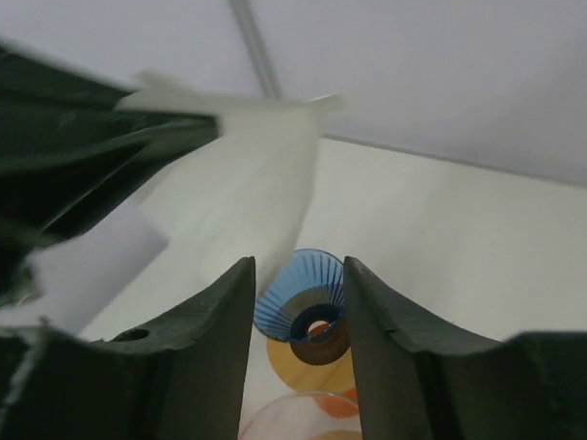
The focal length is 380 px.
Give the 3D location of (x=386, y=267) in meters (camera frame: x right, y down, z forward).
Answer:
(0.146, 0.074, 0.586)

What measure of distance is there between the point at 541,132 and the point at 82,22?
2.424ft

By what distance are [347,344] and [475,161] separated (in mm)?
479

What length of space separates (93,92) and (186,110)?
1.35 inches

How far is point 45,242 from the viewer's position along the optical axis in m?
0.14

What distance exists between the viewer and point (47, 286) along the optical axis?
2.211 ft

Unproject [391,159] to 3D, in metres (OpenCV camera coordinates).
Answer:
(0.198, -0.122, 0.756)

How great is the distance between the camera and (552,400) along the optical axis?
0.03m

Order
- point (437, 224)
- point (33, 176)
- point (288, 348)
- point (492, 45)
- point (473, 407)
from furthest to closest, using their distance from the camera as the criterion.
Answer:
point (437, 224) > point (492, 45) > point (288, 348) > point (33, 176) > point (473, 407)

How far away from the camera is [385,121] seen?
2.481ft

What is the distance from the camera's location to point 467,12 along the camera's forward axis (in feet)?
1.71

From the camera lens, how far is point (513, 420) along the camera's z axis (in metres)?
0.04

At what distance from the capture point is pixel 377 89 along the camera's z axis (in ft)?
2.34

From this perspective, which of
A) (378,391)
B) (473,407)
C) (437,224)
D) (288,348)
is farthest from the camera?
(437,224)

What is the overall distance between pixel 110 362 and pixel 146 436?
0.077ft

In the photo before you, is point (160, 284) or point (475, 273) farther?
point (160, 284)

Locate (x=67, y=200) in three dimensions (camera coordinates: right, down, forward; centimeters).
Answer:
(-8.0, -0.7, 13.5)

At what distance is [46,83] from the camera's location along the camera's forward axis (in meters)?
0.12

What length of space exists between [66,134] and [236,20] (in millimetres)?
787

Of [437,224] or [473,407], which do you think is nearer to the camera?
[473,407]

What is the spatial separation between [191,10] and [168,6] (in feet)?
0.16

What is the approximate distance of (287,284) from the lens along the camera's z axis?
379 mm

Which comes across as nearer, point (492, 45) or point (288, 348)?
point (288, 348)
